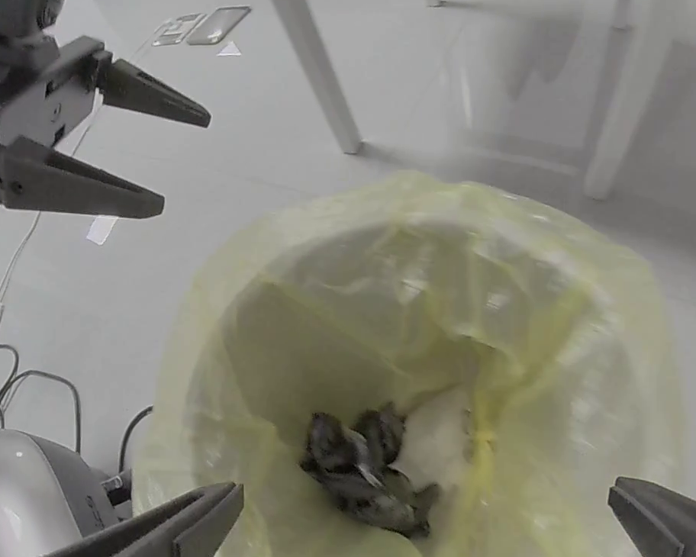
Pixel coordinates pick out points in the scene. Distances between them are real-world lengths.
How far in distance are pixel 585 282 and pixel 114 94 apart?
0.285m

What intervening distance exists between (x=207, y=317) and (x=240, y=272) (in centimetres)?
2.8

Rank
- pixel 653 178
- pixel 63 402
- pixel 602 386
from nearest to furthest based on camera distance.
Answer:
pixel 602 386, pixel 653 178, pixel 63 402

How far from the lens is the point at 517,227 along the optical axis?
0.172m

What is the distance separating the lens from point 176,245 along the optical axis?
584mm

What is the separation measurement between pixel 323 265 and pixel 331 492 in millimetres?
148

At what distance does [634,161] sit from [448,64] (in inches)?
12.49

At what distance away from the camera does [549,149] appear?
44.5 cm

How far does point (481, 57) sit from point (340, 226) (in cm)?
51.1

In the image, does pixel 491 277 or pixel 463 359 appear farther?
pixel 463 359

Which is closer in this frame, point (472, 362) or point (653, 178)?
point (472, 362)

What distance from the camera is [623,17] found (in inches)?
18.55

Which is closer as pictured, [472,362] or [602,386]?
[602,386]

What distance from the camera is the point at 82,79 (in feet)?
0.668

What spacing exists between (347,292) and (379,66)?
0.527 meters

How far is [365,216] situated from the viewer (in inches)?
7.81

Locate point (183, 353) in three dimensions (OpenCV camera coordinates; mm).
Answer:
(-86, 38, 201)

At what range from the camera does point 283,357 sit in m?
0.223

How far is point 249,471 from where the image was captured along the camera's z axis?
0.647 ft

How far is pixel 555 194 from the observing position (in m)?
0.419

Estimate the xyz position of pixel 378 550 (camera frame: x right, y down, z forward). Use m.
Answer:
(0.013, 0.157, 0.201)

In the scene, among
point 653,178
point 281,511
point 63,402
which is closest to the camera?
point 281,511

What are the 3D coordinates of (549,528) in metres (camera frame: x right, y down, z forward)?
(0.087, 0.113, 0.143)
